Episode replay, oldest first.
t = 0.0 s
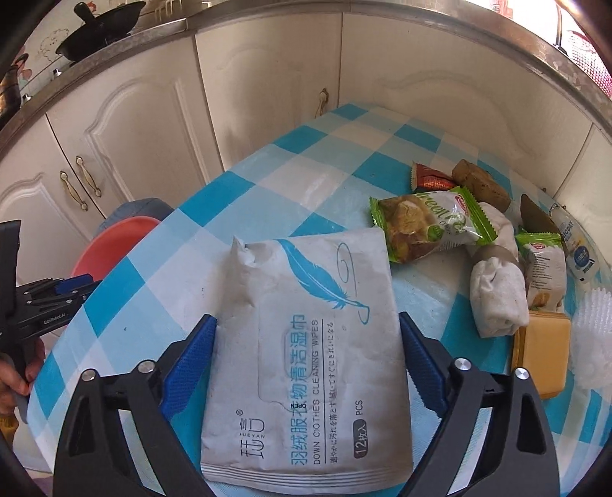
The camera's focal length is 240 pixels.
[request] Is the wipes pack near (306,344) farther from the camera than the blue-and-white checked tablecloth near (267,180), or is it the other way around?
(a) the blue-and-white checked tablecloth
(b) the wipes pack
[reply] a
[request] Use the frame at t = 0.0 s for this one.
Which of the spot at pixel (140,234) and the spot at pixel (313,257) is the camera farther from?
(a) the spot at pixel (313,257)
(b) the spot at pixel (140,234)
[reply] b
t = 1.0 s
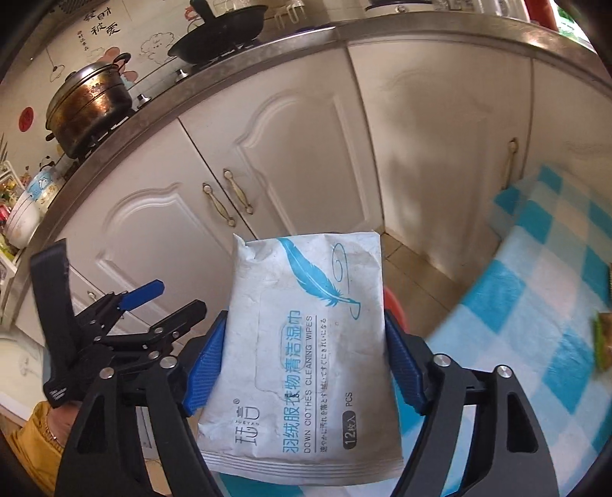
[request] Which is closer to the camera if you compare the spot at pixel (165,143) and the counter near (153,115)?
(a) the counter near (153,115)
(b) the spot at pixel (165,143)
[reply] a
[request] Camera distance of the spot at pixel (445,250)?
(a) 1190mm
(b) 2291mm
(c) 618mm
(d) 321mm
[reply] c
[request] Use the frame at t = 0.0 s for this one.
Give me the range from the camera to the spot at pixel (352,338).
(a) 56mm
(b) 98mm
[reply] b
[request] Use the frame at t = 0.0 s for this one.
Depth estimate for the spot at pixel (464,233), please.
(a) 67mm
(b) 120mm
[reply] b
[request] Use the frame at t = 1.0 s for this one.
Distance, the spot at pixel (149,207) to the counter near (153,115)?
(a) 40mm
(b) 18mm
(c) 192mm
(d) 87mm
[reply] c
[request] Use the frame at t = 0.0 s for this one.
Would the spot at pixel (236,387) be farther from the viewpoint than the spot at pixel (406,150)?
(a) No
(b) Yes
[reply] a
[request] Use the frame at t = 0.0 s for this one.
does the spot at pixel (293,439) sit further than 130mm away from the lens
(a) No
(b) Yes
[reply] a
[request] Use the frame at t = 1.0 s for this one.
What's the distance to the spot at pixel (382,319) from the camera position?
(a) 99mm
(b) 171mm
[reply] a
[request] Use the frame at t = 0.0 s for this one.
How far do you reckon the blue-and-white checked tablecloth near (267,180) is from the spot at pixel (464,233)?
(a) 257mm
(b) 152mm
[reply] b
